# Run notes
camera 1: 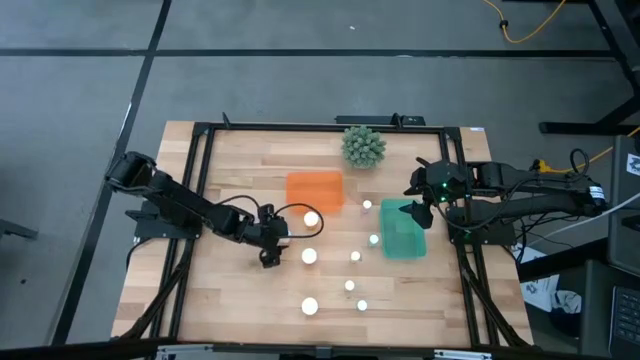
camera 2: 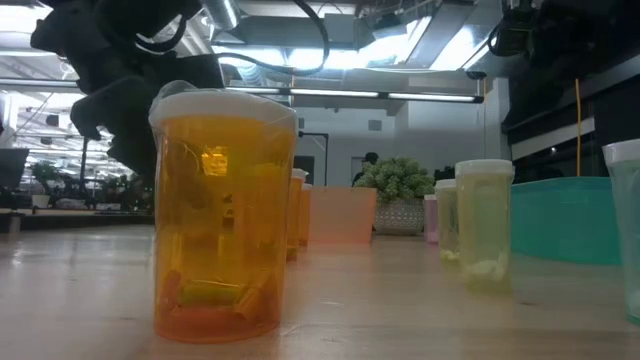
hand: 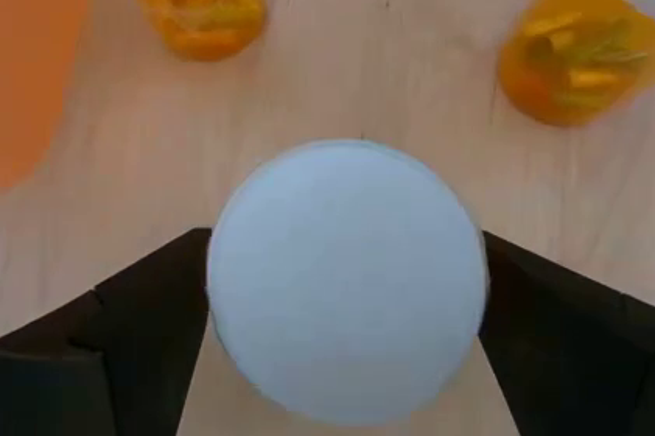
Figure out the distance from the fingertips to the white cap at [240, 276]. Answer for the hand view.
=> around 38 mm
